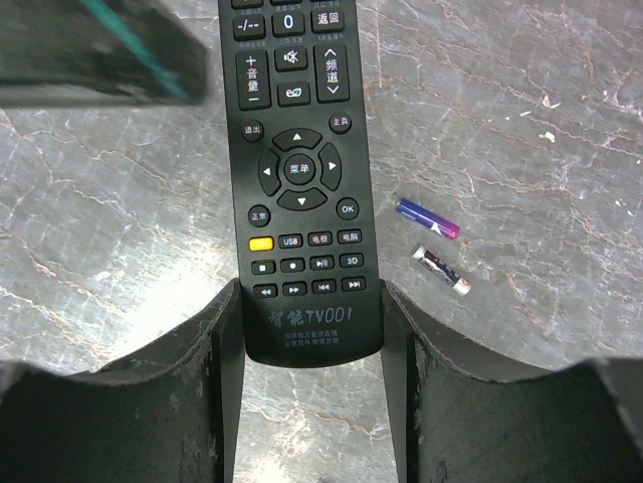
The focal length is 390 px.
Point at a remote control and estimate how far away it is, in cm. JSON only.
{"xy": [302, 196], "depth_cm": 12.8}
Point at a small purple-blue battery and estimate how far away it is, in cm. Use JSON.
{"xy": [436, 223], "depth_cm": 25.6}
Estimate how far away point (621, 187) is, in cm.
26.8
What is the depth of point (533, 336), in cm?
25.9
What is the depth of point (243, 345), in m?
0.133
